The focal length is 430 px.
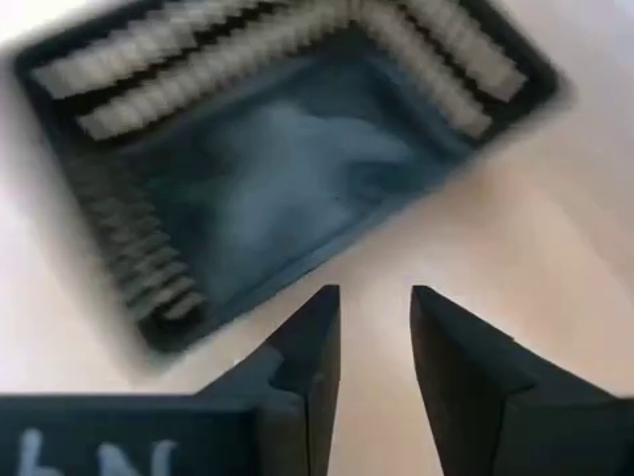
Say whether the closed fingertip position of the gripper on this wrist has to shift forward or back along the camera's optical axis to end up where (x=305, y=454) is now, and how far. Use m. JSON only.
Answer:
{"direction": "back", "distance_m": 0.045}

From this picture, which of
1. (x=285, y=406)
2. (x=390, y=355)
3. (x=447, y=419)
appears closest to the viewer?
(x=285, y=406)

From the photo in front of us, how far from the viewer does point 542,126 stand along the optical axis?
0.21 m

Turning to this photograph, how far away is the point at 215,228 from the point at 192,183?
24 millimetres

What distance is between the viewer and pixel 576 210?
7.56 inches

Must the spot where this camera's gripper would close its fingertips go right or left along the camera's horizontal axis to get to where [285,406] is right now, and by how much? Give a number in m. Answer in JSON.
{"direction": "left", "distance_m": 0.020}

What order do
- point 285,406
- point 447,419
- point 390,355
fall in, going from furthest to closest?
point 390,355, point 447,419, point 285,406

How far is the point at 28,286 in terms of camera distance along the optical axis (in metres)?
0.19

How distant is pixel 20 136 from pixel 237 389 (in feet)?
0.69

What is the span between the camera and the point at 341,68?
0.21 m

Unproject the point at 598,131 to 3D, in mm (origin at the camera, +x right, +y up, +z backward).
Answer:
(141, 53, -206)

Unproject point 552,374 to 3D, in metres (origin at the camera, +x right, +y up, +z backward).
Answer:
(0.036, -0.021, -0.064)

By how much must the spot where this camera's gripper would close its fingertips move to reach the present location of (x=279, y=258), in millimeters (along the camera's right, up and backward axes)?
(-32, 10, -73)

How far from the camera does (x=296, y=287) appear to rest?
18.3 centimetres

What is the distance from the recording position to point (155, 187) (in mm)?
192

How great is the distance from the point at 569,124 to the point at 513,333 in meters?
0.11

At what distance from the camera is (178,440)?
1.38 inches

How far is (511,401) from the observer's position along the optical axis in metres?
0.06

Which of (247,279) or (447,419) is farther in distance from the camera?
(247,279)

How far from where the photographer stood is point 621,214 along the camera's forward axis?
191 mm

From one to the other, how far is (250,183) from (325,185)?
0.03 meters

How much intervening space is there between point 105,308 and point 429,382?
0.473ft

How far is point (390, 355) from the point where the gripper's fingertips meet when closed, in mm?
72

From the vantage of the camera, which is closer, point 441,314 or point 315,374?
point 315,374

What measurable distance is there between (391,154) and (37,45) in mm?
152

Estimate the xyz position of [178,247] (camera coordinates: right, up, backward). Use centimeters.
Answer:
(-5.8, -0.4, -18.3)

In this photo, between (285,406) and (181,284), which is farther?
(181,284)
